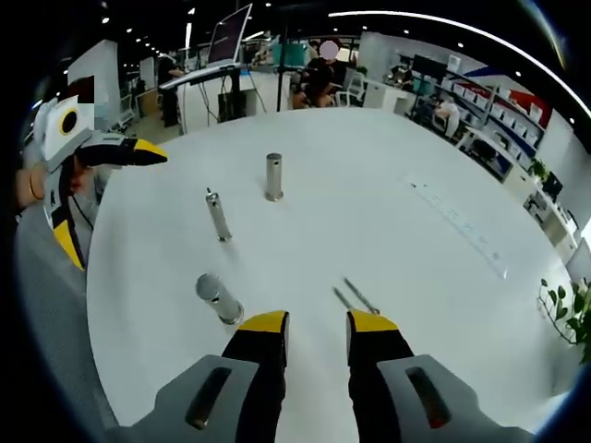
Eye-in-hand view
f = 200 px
Prompt: Please compare the surface at 289,130 and the white power strip seen at 460,224 and say which is nearer to the camera.
Response: The white power strip seen at 460,224

Prompt: Am I right that the surface at 197,98 is closer to the camera than the surface at 378,83, or not?
Response: Yes

Prompt: Measure the white power strip seen at 460,224 to the surface at 255,296, straight line. (in metres)
Response: 0.354 meters

Prompt: is the surface at 351,293 closer than 0.1 meters to the camera
Response: No

Prompt: depth check: the surface at 255,296 vs the surface at 143,225, which is farther
Response: The surface at 143,225

Prompt: Estimate the distance between the camera and the surface at 255,101. (in metres)
Response: 1.707 meters

Prompt: Work out how far the surface at 197,98 is from the surface at 143,225. (in metres)
Response: 1.820 meters

